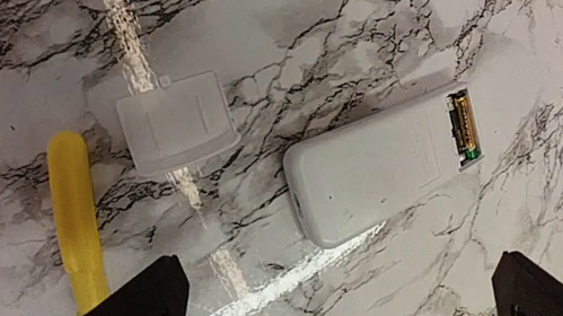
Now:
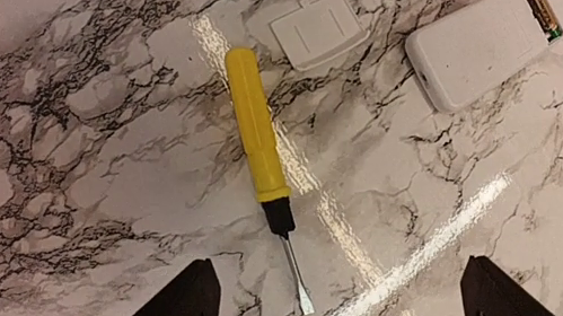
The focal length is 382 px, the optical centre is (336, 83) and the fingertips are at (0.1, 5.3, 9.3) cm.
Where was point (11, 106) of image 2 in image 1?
out of view
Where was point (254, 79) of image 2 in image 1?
[78, 180]
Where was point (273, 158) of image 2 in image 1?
[96, 281]
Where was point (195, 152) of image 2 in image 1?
[12, 247]
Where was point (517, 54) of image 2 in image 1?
[420, 184]
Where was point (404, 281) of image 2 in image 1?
out of view
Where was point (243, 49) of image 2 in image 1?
[72, 132]
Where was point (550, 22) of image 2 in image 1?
[468, 141]
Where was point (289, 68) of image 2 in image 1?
[130, 165]
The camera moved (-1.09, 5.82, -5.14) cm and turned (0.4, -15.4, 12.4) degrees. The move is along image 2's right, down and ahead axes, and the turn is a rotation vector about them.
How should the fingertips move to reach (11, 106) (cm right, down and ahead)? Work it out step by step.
Match in image 1: out of view, so can't triangulate
Depth by eye: about 17.0 cm
Right of the camera: about -19.3 cm
Down from the camera: about 1.4 cm
From the fingertips = (right, down, depth) - fingertips = (-19.3, 1.4, 17.0) - (0.1, 5.3, 9.3) = (-19.4, -3.9, 7.7) cm
Would the fingertips close on that exact spot? no
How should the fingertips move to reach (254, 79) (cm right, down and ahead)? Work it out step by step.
Match in image 1: (78, 180)
Lens distortion: too large to triangulate
Depth by eye: about 19.3 cm
Right of the camera = (x - centre x) * depth / focal length = (254 - 336) * 19.3 / 382 = -4.1 cm
Down from the camera = (y - centre y) * depth / focal length = (79 - 83) * 19.3 / 382 = -0.2 cm
From the fingertips = (right, down, depth) - fingertips = (-4.1, -0.2, 19.3) - (0.1, 5.3, 9.3) = (-4.2, -5.5, 10.0) cm
Would the fingertips close on that exact spot? no
